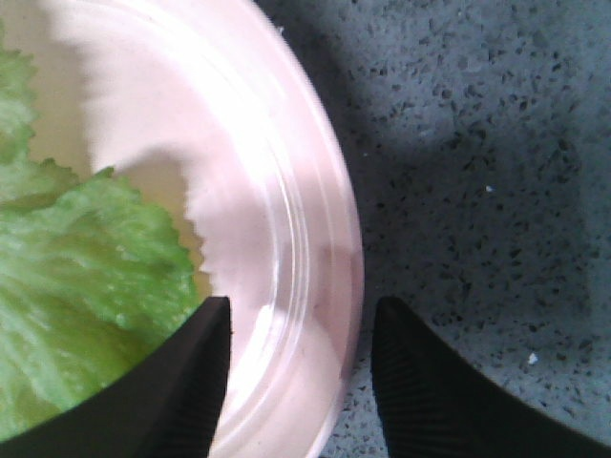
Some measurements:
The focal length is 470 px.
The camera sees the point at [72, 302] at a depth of 139 mm.
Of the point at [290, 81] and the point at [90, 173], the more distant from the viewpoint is the point at [90, 173].
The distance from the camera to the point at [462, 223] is 139 mm.
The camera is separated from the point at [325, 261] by 130 mm.
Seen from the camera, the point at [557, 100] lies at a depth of 131 mm.
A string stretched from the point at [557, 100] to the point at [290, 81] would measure 74 mm.
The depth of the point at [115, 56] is 137 mm.
